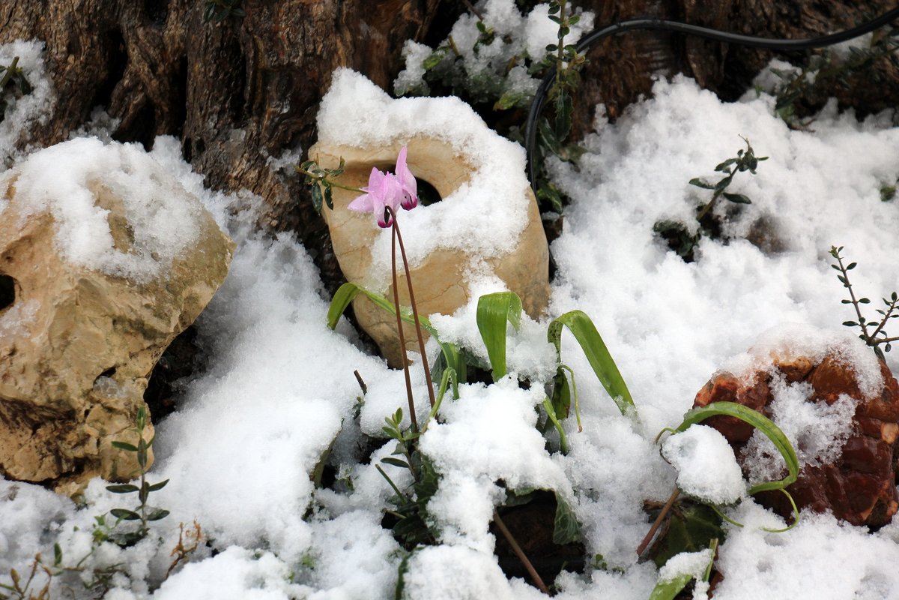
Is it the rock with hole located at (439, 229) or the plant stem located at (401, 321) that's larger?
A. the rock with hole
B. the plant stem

A

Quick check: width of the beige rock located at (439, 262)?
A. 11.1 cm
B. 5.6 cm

A

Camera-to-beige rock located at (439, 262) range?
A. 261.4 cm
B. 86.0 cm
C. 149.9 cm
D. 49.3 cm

D

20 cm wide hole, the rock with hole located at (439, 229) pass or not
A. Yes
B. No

A

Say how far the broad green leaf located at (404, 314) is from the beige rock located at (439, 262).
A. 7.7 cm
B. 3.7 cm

B

